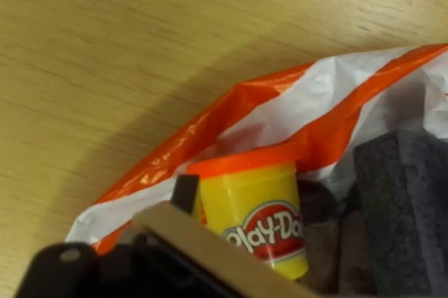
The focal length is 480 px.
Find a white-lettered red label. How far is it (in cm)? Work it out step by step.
Location: (268, 234)
Edge pixels: (250, 212), (284, 259)
Apparent span = sqrt((284 - 250)**2 + (259 - 212)**2) = 58 px
Physical span ~ 2.4 cm
Depth = focal length * physical span / apparent span = 480 * 2.4 / 58 = 19.9 cm
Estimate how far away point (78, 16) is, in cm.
23.6
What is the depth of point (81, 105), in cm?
24.6
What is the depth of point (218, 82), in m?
0.245
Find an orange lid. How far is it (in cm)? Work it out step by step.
Location: (274, 155)
Edge pixels: (186, 172), (298, 150)
Apparent span = sqrt((298 - 186)**2 + (172 - 150)**2) = 114 px
Physical span ~ 4.6 cm
Depth = focal length * physical span / apparent span = 480 * 4.6 / 114 = 19.4 cm
